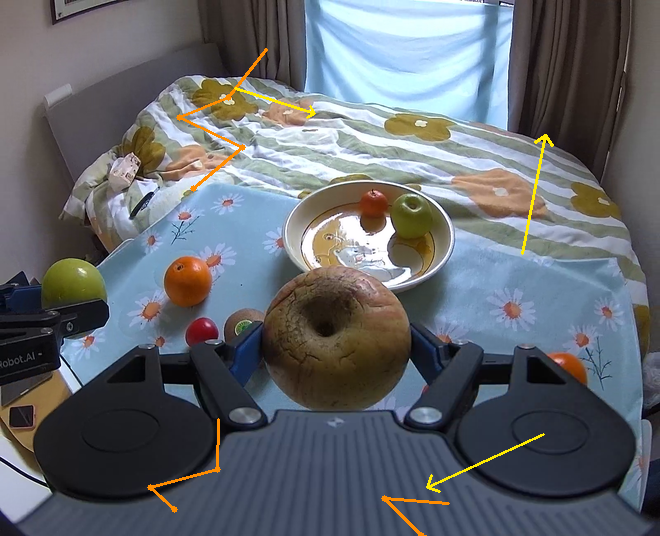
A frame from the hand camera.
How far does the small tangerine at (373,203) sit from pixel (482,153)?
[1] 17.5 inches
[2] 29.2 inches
2
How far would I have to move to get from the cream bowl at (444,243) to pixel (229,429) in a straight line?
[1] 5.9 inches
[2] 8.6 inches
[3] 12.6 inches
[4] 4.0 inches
3
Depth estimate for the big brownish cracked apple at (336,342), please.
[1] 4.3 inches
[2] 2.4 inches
1
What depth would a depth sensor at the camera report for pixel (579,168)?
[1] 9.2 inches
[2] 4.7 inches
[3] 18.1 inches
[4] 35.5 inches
4
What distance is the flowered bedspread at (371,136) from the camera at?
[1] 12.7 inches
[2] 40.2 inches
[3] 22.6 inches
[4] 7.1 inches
2
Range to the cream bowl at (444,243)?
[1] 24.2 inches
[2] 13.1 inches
2
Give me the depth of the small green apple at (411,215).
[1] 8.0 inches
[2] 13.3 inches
2
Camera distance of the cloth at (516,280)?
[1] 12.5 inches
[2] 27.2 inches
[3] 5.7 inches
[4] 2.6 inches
1
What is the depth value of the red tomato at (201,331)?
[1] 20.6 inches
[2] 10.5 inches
2
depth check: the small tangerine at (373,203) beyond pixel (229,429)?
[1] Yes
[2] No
1
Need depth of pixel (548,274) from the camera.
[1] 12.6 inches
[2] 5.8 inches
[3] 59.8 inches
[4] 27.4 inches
1
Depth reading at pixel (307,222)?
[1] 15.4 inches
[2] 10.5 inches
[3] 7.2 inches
1
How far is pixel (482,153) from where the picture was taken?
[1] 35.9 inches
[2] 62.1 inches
1
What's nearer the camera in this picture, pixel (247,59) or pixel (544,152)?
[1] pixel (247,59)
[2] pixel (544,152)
2
